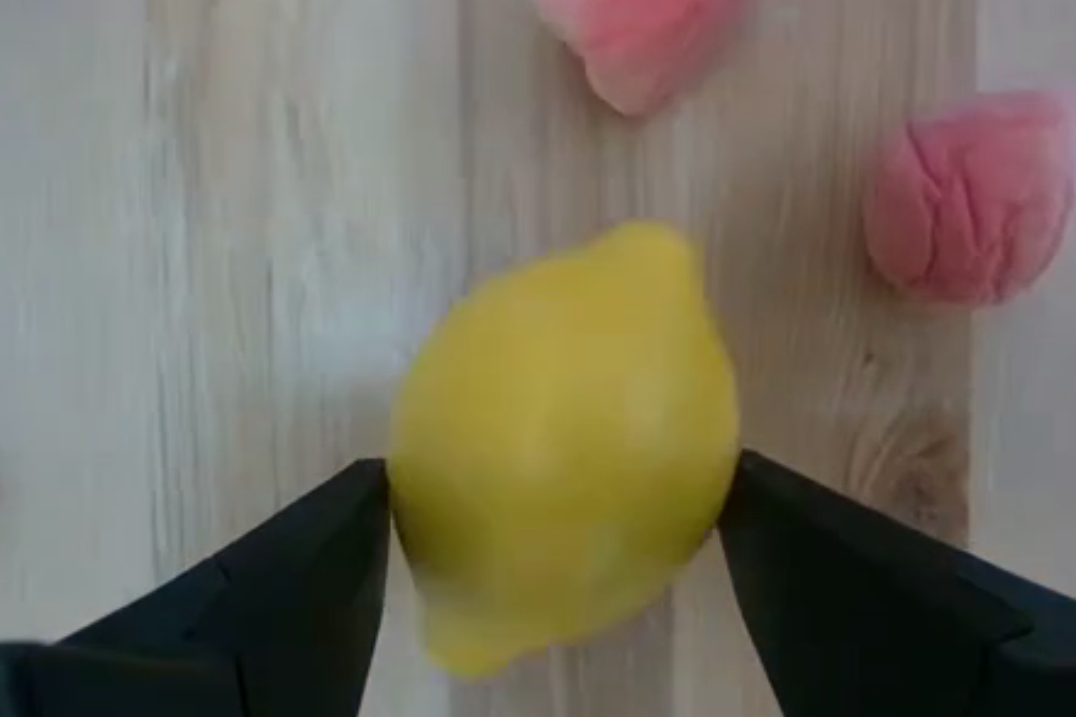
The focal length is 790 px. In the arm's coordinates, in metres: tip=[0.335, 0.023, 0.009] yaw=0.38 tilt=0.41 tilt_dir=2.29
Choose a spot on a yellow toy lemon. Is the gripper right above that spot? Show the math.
Yellow toy lemon: at (567, 447)
Going straight down, the gripper lands at: (548, 490)
Offset right in the picture ~ 0.003 m
Offset up in the picture ~ 0.007 m
Picture right, in the arm's axes = (cos(yaw), sin(yaw)) = (cos(0.38), sin(0.38)) = (0.929, 0.371)
Picture up, in the arm's axes = (-sin(yaw), cos(yaw)) = (-0.371, 0.929)
Move = offset right * picture right + offset up * picture up = 0.003 * (0.929, 0.371) + 0.007 * (-0.371, 0.929) = (0.000, 0.008) m
Goal = tip + move = (0.335, 0.023) + (0.000, 0.008) = (0.335, 0.031) m
Distance to move = sqrt(0.000**2 + 0.008**2) = 0.008 m
Lined up (within 0.02 m)? 0.008 < 0.02, so yes
